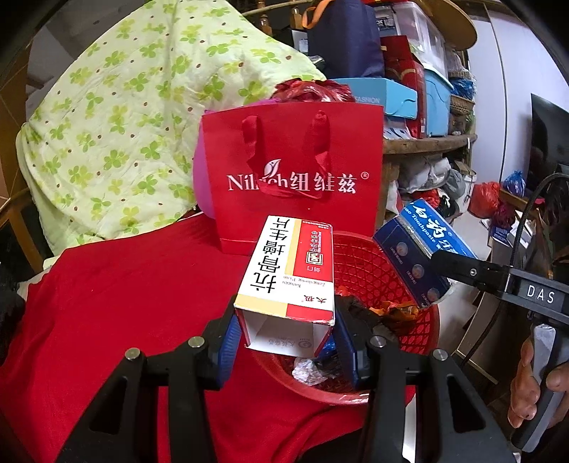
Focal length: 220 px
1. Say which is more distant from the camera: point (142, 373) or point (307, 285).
Point (307, 285).
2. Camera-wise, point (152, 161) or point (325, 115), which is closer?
Point (325, 115).
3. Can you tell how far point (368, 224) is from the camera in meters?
~0.421 m.
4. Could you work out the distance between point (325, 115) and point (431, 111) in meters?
~0.751 m.
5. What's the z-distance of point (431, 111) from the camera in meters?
~0.654 m.
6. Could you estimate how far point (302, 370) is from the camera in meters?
~0.245 m.
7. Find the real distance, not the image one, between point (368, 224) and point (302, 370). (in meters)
~0.306 m.
